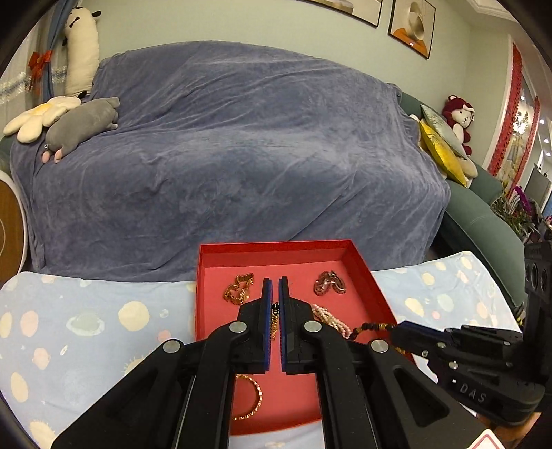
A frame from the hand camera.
Relative to the camera, the point at (309,248) sits at a depth of thirteen inches.
The vector from the point at (235,311) to the point at (309,248) has a length of six inches.
The depth of the point at (325,230) is thirty-two inches.
The 3D distance between the point at (347,65) and the point at (442,171) comes to thirty-eight inches.
The estimated depth of the point at (235,311) from the camera is eleven inches.
The camera is separated from the point at (442,171) by forty inches.
